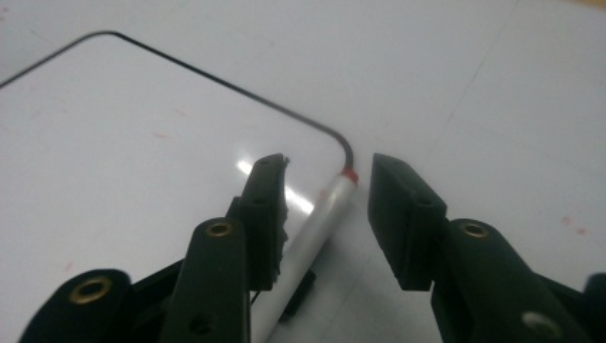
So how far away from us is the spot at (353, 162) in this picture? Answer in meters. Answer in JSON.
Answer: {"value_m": 0.150}
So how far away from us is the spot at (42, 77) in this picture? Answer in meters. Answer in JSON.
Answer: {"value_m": 0.188}
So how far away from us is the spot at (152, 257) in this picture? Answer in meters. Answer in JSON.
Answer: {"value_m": 0.123}
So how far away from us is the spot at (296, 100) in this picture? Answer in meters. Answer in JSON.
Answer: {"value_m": 0.175}
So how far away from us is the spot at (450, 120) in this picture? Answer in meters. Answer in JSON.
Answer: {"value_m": 0.164}
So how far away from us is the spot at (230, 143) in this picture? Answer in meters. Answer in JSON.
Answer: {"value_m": 0.155}
